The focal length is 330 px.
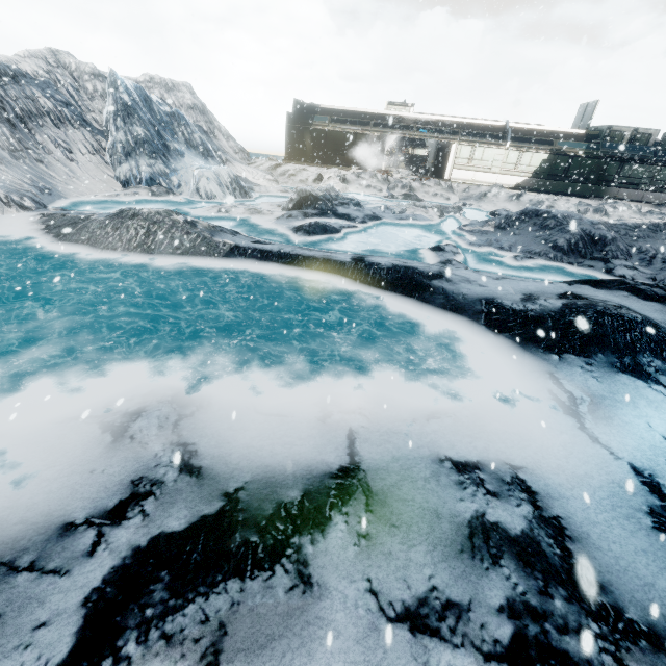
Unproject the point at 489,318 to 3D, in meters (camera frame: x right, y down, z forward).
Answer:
(3.51, -0.31, 7.46)

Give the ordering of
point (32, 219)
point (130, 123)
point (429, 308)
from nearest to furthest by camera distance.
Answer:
point (429, 308)
point (32, 219)
point (130, 123)

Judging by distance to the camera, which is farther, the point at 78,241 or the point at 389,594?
the point at 78,241

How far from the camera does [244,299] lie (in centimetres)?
803

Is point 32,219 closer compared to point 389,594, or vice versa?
point 389,594

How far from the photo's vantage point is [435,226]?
16.8m

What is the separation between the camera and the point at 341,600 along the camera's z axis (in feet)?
8.30

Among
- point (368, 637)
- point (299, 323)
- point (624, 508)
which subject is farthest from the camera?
point (299, 323)

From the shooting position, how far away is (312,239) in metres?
12.4

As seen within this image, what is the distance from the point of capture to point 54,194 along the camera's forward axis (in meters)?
13.6

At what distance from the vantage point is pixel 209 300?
784 cm

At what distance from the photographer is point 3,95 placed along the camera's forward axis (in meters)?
14.3

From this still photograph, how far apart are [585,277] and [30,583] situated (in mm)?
15103

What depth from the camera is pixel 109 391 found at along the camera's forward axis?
478cm

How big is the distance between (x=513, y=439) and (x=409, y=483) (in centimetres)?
191

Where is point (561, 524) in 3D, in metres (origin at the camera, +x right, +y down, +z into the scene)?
(2.32, 1.95, 3.38)

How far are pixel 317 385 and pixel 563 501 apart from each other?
341 cm

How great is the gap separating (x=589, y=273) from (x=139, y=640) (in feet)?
49.0

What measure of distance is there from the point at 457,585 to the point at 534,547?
92 cm

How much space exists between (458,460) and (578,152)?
3148 cm

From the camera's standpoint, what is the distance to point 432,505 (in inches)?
134

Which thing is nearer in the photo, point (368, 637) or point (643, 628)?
point (368, 637)

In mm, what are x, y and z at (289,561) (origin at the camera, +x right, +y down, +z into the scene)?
(-355, 1876, 2734)
